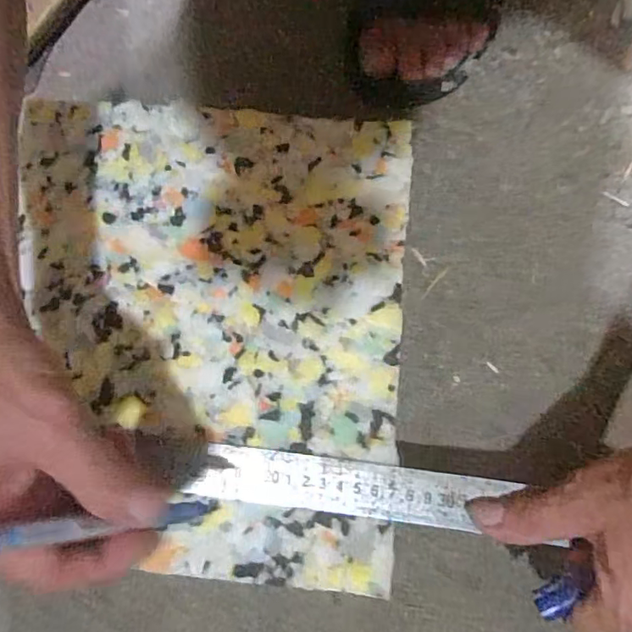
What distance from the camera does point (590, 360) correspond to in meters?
0.378

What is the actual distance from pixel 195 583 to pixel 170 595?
0.66 inches

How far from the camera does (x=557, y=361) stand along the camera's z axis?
0.378 meters

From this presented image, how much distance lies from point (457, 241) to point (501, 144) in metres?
0.089

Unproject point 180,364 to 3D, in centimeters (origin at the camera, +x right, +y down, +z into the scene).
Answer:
(-8.6, 3.0, 32.3)

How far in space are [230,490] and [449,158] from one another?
293mm

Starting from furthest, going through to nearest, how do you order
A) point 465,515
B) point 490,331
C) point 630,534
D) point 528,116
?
point 528,116 → point 490,331 → point 465,515 → point 630,534

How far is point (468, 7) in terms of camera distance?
40.7 cm

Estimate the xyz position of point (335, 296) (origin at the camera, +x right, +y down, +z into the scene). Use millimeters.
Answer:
(11, -12, 342)

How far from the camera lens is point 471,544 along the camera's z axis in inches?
13.48

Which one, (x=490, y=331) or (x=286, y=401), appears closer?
(x=286, y=401)

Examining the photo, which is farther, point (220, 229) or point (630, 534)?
point (220, 229)

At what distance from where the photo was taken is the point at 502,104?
0.432 metres

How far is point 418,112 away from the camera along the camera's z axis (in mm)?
428

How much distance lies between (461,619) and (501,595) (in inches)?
1.13

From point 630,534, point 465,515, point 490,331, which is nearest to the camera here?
point 630,534

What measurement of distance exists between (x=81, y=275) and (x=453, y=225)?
265 mm

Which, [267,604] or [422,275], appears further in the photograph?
[422,275]

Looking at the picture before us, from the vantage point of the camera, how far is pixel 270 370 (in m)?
0.326

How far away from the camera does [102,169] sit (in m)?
0.355

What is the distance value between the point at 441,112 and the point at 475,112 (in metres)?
0.026

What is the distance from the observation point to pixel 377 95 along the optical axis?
0.424 metres

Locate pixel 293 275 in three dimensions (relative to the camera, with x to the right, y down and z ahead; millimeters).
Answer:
(-16, -26, 343)
